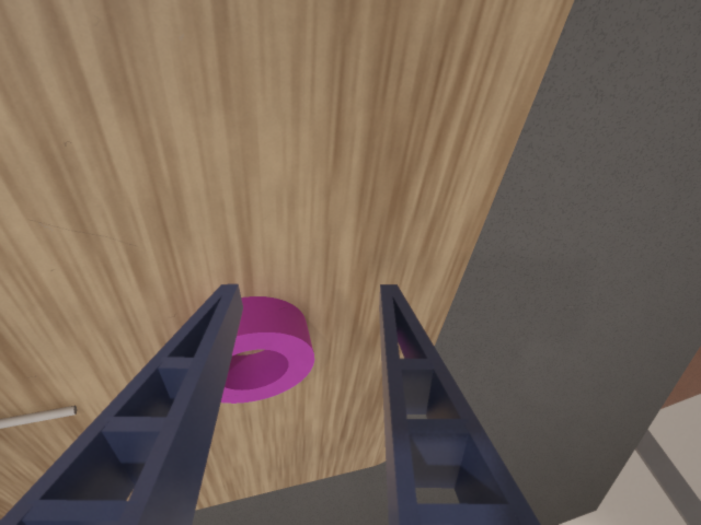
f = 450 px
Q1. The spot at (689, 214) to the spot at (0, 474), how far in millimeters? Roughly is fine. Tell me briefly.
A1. That's roughly 389 mm.

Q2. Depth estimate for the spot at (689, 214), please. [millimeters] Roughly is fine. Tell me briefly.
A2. 233 mm, roughly.

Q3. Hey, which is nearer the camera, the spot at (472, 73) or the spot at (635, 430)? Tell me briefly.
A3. It looks like the spot at (472, 73) is nearer.

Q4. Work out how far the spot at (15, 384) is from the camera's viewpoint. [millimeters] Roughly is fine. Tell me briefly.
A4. It's roughly 190 mm from the lens.

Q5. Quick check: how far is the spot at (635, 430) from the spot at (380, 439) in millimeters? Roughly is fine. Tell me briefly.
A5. It comes to 395 mm.

